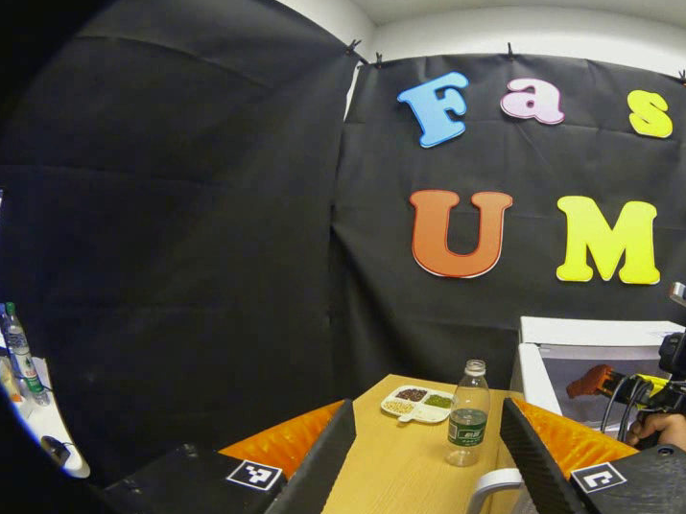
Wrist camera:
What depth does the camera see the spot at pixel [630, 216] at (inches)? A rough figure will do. 23
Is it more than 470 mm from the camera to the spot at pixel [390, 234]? Yes
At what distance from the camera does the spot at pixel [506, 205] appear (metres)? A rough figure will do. 0.79
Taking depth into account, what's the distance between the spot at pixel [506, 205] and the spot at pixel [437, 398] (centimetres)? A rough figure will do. 63
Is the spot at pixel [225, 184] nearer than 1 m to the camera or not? Yes
